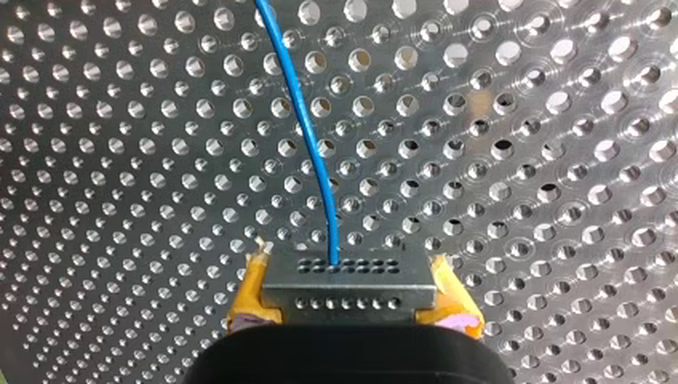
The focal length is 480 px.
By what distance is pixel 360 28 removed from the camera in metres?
0.200

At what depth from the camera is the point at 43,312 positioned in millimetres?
357

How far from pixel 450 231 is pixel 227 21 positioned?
14.1cm

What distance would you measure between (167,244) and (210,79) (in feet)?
0.362

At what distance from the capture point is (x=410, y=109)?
0.691 ft

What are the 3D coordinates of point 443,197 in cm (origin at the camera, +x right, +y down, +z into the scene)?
(4.8, -0.4, 22.6)

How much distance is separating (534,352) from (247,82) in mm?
200

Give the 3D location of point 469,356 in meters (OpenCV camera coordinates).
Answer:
(0.022, 0.026, 0.082)

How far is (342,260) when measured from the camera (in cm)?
13.1

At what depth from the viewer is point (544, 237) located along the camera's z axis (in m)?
0.222

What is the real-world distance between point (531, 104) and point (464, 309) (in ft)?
0.366

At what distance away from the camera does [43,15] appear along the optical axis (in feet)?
0.780

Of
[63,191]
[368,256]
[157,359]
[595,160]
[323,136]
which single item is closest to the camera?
[368,256]

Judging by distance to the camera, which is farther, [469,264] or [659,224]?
[469,264]

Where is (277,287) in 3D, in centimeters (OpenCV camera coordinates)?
(-1.6, 2.1, 12.1)

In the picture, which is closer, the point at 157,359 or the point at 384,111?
the point at 384,111

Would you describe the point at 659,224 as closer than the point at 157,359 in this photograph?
Yes

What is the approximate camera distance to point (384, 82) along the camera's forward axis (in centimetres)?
20.8

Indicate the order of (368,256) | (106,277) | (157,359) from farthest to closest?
(157,359), (106,277), (368,256)

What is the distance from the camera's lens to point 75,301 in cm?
34.0

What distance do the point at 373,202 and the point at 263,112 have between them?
6.9 centimetres

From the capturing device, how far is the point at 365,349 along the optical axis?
0.083m

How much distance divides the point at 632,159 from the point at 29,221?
342 mm
